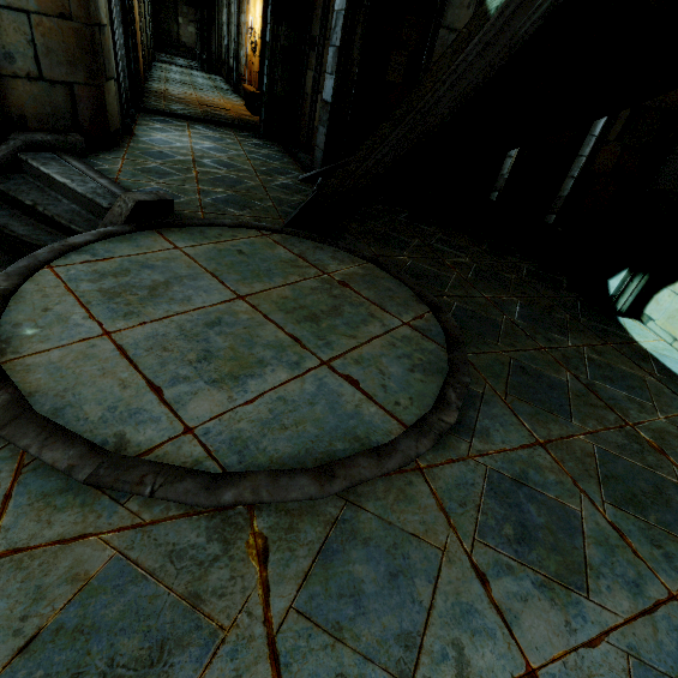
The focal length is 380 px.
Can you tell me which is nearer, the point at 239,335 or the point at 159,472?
the point at 159,472

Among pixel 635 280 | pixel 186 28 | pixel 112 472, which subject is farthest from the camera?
pixel 186 28

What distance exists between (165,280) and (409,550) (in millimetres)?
2720

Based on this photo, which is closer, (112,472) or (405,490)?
(112,472)

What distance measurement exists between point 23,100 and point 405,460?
240 inches

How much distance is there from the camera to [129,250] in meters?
3.52

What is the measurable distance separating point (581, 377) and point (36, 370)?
154 inches

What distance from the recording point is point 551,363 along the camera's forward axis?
333 centimetres

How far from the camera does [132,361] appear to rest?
7.90 feet

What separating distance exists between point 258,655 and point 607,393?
3.15 metres

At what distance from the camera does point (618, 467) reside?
95.6 inches

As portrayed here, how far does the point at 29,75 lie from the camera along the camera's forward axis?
4.76m

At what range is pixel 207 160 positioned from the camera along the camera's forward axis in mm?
6464

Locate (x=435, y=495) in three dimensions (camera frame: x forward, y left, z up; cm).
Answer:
(201, -51, -83)

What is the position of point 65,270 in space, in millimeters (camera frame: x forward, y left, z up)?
(3073, 2109, 527)

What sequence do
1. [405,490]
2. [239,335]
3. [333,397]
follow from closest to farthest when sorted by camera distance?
1. [405,490]
2. [333,397]
3. [239,335]

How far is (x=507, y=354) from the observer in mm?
3304

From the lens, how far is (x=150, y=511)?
1.69m

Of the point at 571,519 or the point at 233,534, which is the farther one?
the point at 571,519

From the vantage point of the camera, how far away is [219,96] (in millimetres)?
13812

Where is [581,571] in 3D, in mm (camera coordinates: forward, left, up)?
(1805, -1181, -1133)

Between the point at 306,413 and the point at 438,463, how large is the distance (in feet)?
2.71

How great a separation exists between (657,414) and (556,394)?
34.4 inches
